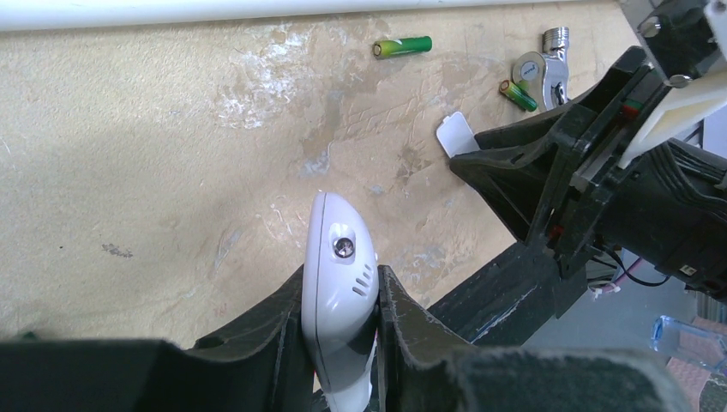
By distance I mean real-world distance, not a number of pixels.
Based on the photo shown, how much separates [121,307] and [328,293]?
14.3 centimetres

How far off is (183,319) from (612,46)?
46.9 cm

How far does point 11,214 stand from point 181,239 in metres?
0.065

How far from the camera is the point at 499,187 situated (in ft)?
0.774

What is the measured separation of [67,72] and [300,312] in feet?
0.497

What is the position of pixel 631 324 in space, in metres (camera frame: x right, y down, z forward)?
(0.374, 0.165, 0.520)

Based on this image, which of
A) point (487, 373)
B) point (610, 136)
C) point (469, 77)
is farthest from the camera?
point (469, 77)

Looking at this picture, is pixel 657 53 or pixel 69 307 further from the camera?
pixel 69 307

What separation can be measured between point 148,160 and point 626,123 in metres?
0.217

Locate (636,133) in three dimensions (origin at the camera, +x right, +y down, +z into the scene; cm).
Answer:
(10.7, -3.0, 14.6)

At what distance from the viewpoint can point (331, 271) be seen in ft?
0.308

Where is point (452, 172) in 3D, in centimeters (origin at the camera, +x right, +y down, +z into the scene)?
(6.4, -2.9, 28.6)

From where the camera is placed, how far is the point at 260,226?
0.210 metres

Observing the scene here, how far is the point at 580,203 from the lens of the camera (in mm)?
168

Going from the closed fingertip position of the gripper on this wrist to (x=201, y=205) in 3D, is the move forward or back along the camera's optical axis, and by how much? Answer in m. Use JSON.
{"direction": "forward", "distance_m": 0.043}

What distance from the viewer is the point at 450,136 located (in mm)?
271

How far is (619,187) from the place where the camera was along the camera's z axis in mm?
154

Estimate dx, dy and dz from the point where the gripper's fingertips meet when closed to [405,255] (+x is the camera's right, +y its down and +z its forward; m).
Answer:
(0.035, 0.010, 0.124)

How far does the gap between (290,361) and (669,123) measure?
0.504 feet

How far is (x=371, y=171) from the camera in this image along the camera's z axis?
24.6cm

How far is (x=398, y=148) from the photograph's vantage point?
255 mm

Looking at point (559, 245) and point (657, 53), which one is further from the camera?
point (559, 245)

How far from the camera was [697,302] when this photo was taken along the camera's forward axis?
0.661 m

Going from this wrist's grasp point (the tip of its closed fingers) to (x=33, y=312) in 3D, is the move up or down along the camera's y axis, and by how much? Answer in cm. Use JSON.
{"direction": "down", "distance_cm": 2.1}

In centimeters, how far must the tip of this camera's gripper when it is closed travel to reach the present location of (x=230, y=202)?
8.9

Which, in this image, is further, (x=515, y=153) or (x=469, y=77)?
(x=469, y=77)

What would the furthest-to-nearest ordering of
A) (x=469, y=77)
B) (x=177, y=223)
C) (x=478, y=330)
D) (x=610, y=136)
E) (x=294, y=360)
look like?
(x=478, y=330)
(x=469, y=77)
(x=177, y=223)
(x=610, y=136)
(x=294, y=360)
